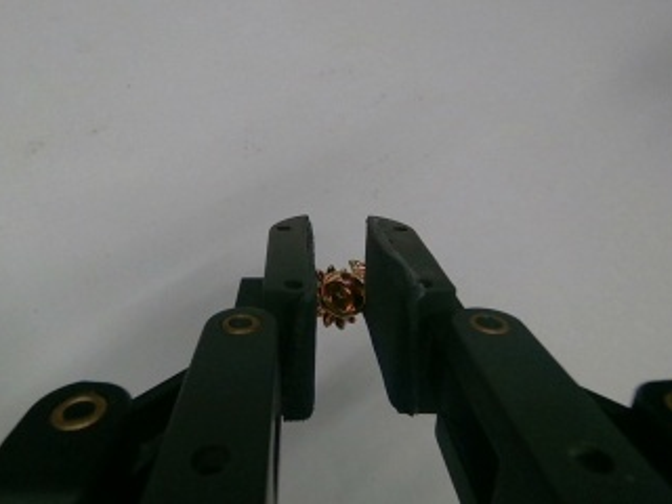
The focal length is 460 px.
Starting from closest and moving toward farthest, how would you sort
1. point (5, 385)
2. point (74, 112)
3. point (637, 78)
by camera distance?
point (5, 385) → point (74, 112) → point (637, 78)

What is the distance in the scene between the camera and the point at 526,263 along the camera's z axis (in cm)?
17.4

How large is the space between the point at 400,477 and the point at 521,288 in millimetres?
80

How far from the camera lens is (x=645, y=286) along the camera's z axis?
0.181 m

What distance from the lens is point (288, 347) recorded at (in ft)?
0.258

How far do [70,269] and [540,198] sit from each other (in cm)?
17.6

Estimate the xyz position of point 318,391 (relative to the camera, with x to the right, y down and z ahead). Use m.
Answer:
(-0.006, 0.043, 0.139)

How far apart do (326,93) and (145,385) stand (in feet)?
0.434

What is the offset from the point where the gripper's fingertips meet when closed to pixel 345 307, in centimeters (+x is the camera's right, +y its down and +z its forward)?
(0.0, 0.5, -1.2)

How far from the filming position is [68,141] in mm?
159

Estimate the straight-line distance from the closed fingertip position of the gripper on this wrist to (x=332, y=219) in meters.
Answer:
0.055

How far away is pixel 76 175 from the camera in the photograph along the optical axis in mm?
154

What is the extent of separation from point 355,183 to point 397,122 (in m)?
0.038

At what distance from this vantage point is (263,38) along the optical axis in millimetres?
198

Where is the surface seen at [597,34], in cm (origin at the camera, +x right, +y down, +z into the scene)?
(13.7, -11.5, 24.8)

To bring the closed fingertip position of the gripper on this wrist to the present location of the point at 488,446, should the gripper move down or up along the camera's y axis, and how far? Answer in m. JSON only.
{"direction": "down", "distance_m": 0.019}

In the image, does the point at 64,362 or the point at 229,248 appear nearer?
the point at 64,362

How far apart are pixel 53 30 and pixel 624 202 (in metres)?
0.248

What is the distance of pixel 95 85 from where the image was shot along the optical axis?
0.562 feet

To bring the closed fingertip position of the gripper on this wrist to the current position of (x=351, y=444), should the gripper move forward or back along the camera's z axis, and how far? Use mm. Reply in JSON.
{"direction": "forward", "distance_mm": 20}

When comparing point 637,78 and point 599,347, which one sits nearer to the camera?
point 599,347

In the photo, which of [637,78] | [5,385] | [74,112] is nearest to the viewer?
[5,385]

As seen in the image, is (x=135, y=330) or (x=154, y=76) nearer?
(x=135, y=330)

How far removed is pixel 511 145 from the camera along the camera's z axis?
19.8cm

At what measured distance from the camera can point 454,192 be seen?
0.181 metres

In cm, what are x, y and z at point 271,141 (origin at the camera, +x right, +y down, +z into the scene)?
(-2.5, -4.3, 17.5)
